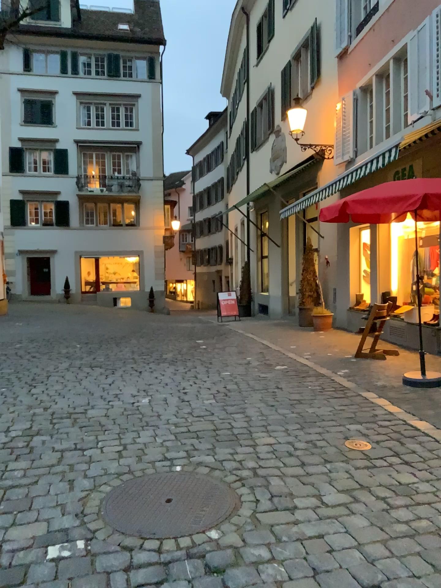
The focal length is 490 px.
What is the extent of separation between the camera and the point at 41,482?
2.91m

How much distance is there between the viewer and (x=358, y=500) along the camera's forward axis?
8.86ft

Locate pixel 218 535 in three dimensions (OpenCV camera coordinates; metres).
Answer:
(-0.01, 1.19, 2.34)

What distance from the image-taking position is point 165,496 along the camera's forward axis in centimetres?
272

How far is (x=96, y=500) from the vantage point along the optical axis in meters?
2.69

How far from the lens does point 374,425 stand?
12.9 ft

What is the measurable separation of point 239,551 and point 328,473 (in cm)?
101

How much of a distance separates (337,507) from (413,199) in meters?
2.95

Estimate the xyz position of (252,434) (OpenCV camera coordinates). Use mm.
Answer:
(252, 1118, 3725)

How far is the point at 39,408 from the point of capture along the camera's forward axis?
14.3ft

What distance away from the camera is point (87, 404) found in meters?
4.50

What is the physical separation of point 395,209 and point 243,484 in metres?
3.05

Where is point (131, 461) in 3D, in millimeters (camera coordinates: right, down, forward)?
(-581, 1142, 3205)

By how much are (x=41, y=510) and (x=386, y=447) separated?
90.4 inches

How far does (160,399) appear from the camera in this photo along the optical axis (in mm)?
4684

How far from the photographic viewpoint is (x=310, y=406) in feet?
14.6
